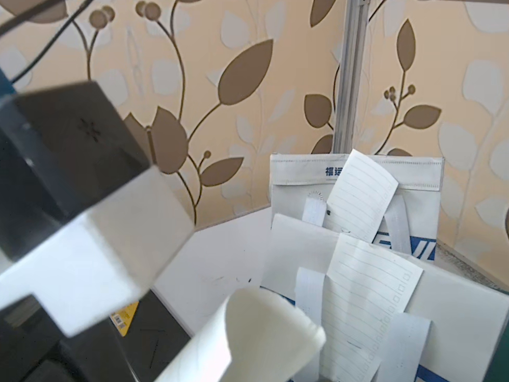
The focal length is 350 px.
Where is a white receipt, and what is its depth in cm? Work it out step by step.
Location: (365, 184)
Edge pixels: (334, 185), (386, 209)
Size in the image = √((386 − 334)² + (209 − 185)²) = 57 px
Actual size ≈ 6.3 cm
Depth = focal length × actual size / size in the image = 350 × 6.3 / 57 = 38.7 cm
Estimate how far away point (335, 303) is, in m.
0.338
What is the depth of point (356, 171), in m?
0.407
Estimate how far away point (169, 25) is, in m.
0.617
